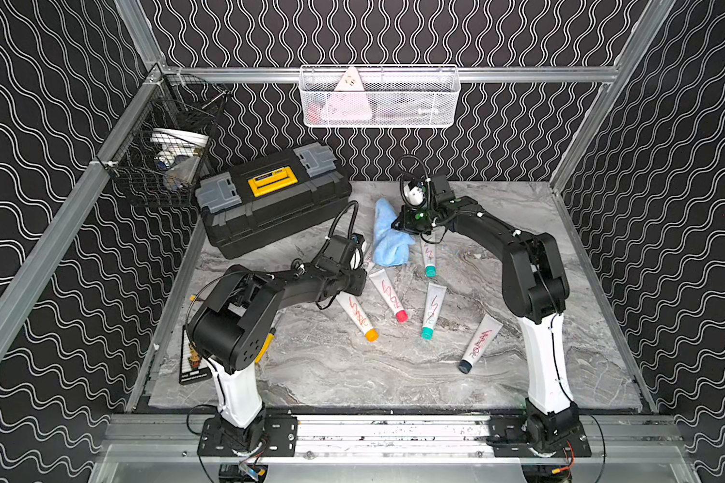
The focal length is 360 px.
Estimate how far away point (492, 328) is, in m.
0.90
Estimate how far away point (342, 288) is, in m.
0.84
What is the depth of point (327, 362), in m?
0.86
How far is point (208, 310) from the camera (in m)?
0.52
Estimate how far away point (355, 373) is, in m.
0.85
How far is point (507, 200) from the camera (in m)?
1.20
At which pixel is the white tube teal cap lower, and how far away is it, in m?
(434, 296), 0.953 m
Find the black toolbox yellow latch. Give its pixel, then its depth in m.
(274, 199), 0.963 m
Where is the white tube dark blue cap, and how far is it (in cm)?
(491, 326), 91.2 cm
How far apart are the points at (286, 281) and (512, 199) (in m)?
0.88
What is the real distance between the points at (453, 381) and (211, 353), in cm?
56.8
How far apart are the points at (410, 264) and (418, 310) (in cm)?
14.0
